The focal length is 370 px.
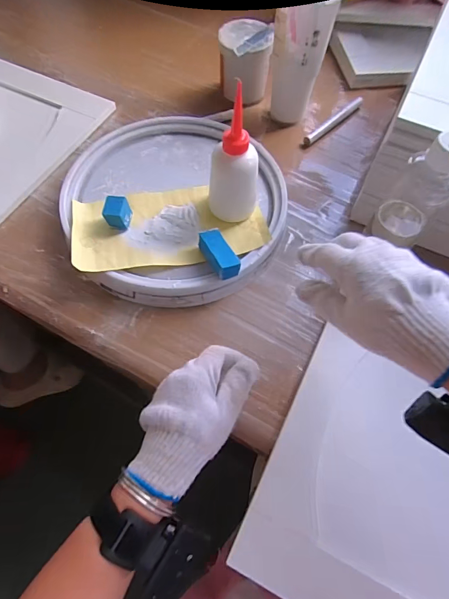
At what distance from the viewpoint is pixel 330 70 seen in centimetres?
65.6

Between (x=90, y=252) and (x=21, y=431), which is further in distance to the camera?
(x=21, y=431)

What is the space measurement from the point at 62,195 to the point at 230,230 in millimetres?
224

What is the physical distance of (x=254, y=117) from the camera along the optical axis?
66.4 cm

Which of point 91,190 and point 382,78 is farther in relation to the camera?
point 382,78

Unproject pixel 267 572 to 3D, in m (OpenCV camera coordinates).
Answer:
(0.038, 0.241, 0.327)

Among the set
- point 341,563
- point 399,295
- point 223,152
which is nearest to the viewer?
point 399,295

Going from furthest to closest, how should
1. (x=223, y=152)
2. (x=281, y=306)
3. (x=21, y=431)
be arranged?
(x=21, y=431) > (x=281, y=306) > (x=223, y=152)

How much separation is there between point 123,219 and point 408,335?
34.4 centimetres

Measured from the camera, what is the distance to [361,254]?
28.7cm

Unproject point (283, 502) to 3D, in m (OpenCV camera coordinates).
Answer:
(0.056, 0.193, 0.354)

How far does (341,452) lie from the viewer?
14.75 inches

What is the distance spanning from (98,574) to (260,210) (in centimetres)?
41.6

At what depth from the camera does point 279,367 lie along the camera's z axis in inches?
16.86

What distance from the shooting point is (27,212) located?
1.676ft

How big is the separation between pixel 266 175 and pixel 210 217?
4.11 inches

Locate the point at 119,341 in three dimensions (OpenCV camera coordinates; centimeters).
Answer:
(-12.0, 4.9, 42.8)

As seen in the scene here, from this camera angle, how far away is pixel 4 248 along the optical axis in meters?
0.480

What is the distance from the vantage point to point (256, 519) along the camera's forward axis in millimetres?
347

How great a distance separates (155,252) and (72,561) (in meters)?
0.315

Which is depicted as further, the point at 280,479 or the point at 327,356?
the point at 327,356

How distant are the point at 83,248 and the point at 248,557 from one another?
1.195 feet

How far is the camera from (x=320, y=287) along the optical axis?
314 mm
